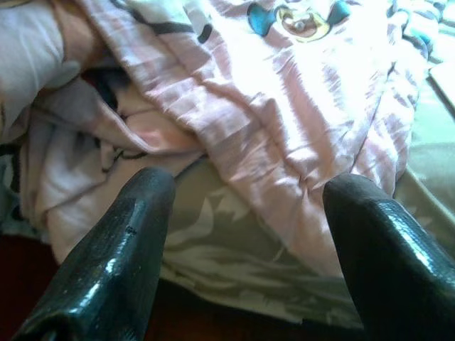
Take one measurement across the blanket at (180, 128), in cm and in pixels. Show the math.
Actual size ≈ 32.7 cm
Edges: (5, 119), (409, 141)
Apparent size = √((409 − 5)² + (141 − 119)²) = 405 px
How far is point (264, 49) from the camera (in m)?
0.33
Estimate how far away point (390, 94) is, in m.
0.28
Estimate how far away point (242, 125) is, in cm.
24.9
